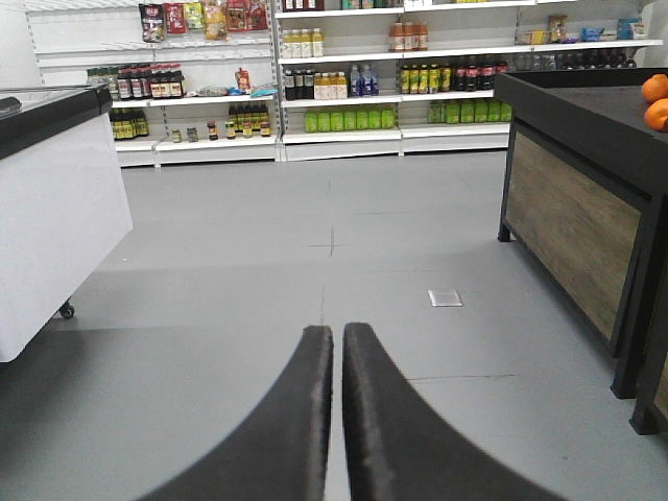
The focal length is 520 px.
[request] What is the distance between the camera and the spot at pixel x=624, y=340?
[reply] About 1.39 m.
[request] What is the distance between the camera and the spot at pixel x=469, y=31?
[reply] About 3.96 m.
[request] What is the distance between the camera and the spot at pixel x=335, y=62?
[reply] About 3.80 m.
